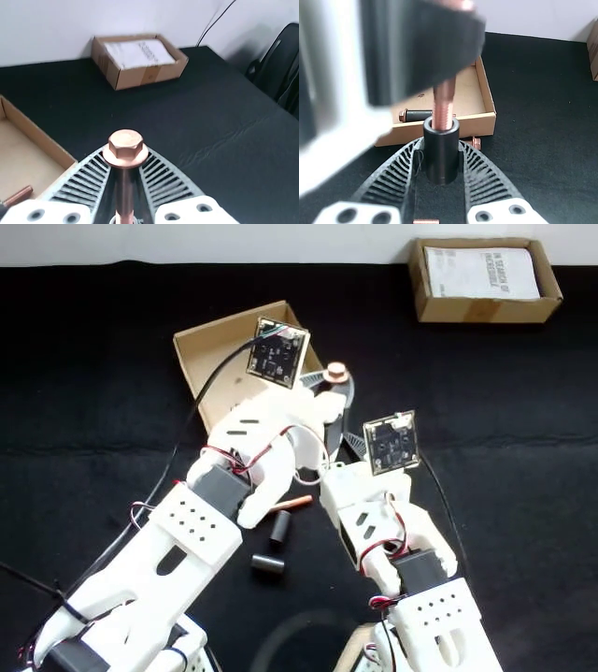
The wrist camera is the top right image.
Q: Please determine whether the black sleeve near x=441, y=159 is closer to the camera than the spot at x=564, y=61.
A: Yes
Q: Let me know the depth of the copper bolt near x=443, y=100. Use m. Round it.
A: 0.10m.
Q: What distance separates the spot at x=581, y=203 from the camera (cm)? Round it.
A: Close to 22cm.
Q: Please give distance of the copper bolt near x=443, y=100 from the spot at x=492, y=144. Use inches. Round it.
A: ~7in
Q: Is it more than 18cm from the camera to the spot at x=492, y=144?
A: Yes
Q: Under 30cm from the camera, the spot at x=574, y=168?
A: Yes
